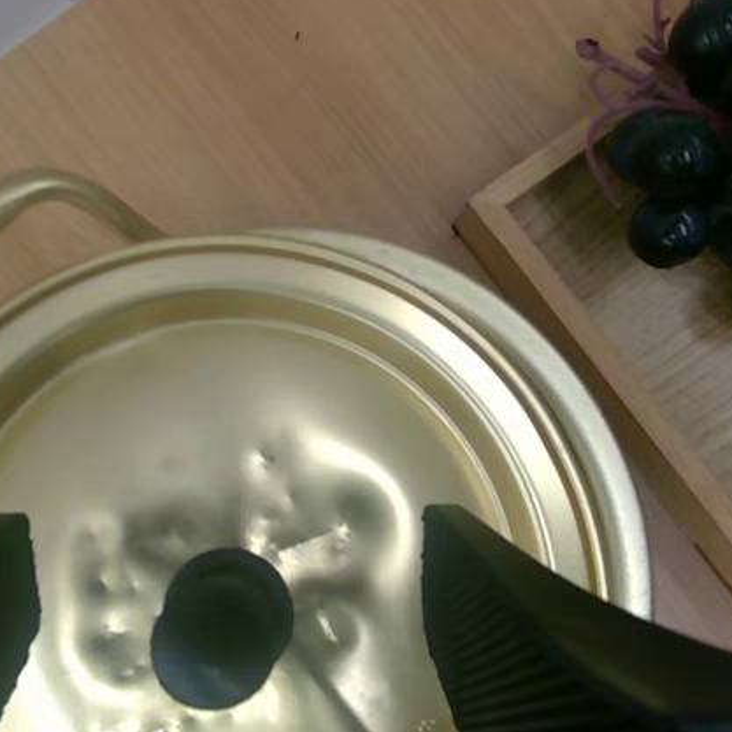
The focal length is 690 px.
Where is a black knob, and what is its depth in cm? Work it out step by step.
Location: (222, 624)
Edges: (191, 708), (253, 553)
Apparent size = √((253 - 191)² + (708 - 553)²) = 167 px
Physical size ≈ 3.2 cm
Depth = focal length × physical size / apparent size = 690 × 3.2 / 167 = 13.2 cm
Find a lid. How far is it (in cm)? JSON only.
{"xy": [313, 436], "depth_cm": 15.8}
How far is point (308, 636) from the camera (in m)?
0.15
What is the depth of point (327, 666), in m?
0.15
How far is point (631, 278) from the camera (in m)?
0.22
